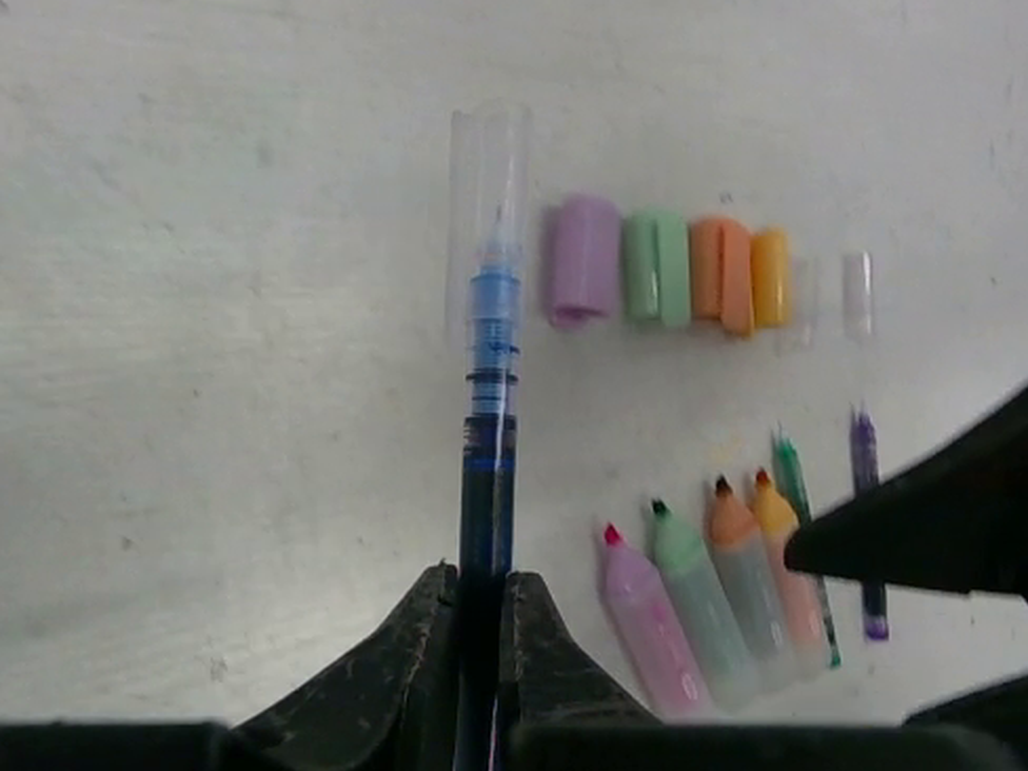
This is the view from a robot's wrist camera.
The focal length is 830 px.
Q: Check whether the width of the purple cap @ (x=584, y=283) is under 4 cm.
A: Yes
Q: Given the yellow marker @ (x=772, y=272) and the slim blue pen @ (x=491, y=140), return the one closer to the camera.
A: The slim blue pen is nearer the lens.
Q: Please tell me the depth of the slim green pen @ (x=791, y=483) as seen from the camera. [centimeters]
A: Roughly 37.2 cm.
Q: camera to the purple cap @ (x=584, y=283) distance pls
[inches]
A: Estimated at 11.4 in.
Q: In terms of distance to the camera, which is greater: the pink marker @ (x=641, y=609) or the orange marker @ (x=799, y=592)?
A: I think the orange marker.
